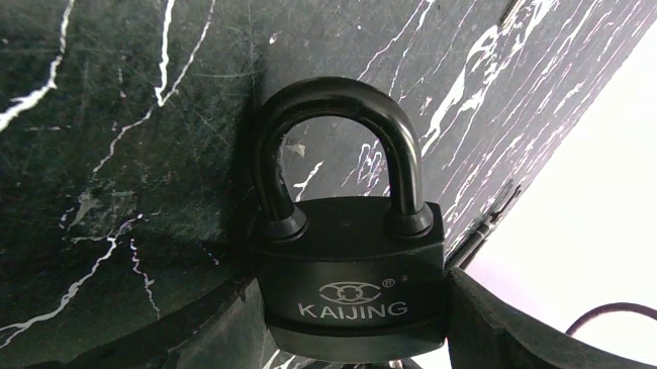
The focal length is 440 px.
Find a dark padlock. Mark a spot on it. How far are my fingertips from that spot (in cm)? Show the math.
Where the fingertips would meet: at (355, 275), depth ≈ 14.9 cm
Dark padlock: at (347, 252), depth ≈ 11.3 cm
Forward = object depth − fingertip depth = 11.3 − 14.9 = -3.6 cm
Right of the fingertips ≈ -0.1 cm
Down from the fingertips ≈ -1.0 cm
Total distance = √(forward² + right² + down²) = √((-3.6)² + (-0.1)² + (-1.0)²) = 3.7 cm
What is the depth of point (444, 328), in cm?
13.2
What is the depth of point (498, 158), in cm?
34.9
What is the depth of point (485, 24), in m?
0.166
